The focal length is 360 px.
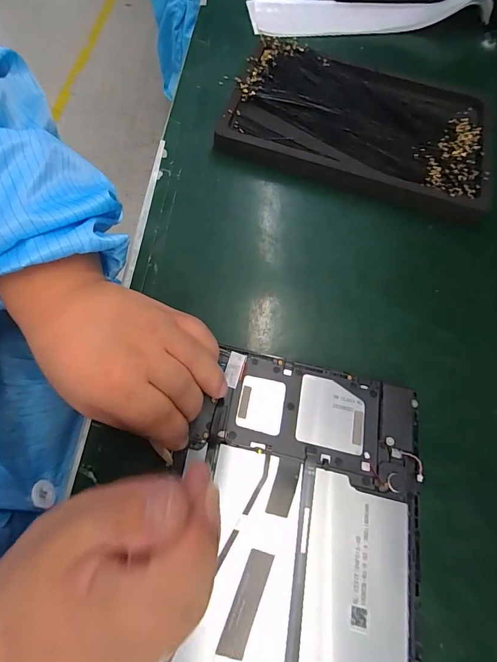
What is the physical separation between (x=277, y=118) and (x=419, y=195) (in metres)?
0.149

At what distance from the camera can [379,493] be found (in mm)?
238

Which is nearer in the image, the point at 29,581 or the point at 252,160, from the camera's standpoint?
the point at 29,581

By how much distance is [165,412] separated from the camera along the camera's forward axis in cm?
20.4

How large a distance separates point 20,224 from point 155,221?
12.7 centimetres

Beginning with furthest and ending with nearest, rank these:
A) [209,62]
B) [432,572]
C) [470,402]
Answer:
[209,62], [470,402], [432,572]

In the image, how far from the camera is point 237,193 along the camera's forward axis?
1.020 ft

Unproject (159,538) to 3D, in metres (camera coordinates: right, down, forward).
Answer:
(-0.031, 0.069, 0.136)

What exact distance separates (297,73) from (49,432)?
40.6 cm

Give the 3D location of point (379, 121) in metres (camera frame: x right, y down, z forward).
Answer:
(0.125, -0.202, 0.325)

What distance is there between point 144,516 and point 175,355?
0.088 m

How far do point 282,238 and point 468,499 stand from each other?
216mm

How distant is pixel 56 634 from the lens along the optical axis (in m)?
0.134

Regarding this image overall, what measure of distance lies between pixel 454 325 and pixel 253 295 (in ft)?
0.509

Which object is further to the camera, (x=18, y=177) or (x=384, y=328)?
(x=384, y=328)

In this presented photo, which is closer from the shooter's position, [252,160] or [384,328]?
[384,328]

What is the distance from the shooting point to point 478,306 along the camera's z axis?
0.995 ft

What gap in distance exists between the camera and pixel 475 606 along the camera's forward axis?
0.792 feet

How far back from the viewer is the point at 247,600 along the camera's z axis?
219 mm

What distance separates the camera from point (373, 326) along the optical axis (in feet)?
0.939

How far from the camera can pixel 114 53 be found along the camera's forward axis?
1.468 m

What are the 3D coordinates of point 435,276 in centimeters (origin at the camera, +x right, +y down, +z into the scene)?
(15.3, -4.8, 30.4)

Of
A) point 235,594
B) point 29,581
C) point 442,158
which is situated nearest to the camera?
point 29,581
